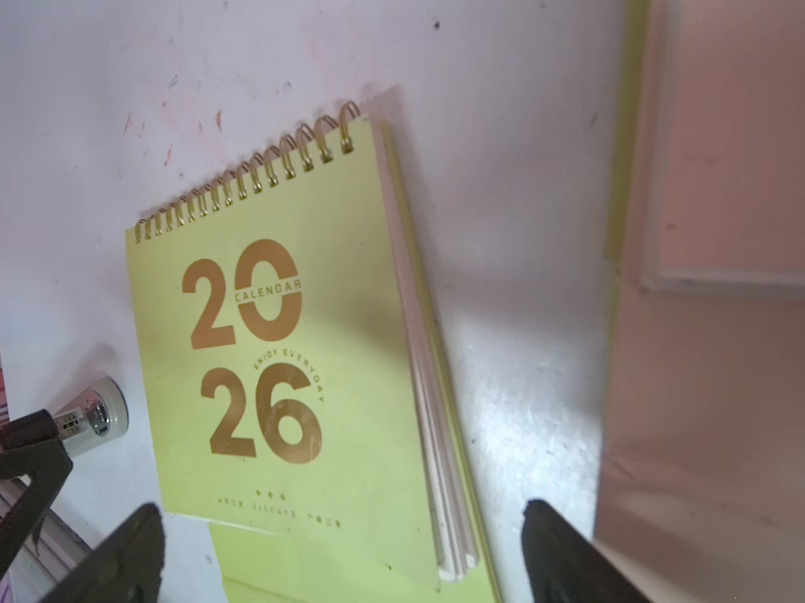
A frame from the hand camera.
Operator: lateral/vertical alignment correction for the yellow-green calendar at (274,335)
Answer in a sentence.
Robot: Depth aside, aligning with the yellow-green calendar at (274,335) needs a move of 2.9 cm left and 0.2 cm up.
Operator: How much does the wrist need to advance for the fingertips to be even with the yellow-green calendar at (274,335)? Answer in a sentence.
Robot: Measured along the approach axis, the fingertips are short of the yellow-green calendar at (274,335) by 7.2 cm.
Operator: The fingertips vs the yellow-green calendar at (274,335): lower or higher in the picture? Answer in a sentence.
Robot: The fingertips are lower in the picture.
